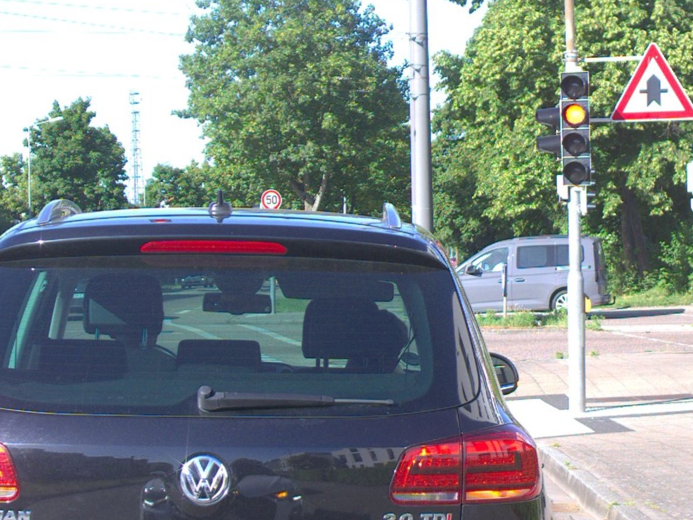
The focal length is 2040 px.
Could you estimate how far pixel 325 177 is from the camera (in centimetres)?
6973

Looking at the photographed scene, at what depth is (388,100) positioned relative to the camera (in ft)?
225

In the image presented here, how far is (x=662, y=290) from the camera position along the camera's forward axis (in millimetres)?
51076

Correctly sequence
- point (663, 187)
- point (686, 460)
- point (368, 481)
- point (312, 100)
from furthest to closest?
point (312, 100)
point (663, 187)
point (686, 460)
point (368, 481)

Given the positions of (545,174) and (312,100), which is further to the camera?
(312,100)

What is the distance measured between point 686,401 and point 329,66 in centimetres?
4659

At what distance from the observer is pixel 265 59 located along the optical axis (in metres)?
66.0

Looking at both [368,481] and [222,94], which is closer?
[368,481]

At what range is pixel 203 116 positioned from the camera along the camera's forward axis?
70.0 meters

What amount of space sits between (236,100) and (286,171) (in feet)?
10.6

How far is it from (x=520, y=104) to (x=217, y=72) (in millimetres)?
21216

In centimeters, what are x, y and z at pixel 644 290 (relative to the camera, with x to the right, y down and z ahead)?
(760, 78, 5195)

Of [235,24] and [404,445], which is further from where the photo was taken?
[235,24]

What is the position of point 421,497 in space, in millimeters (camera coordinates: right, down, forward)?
(173, 543, 4697)

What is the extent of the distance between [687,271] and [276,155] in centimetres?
2138

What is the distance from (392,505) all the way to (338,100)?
63.3m

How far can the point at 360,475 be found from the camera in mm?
4660

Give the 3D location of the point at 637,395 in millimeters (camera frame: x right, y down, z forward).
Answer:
(3107, 1436, 21785)

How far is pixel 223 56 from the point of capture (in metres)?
69.1

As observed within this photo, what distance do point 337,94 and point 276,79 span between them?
6.66 ft

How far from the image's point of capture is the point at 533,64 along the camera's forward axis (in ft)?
159

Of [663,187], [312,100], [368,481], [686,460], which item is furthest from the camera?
[312,100]

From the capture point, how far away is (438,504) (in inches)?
182
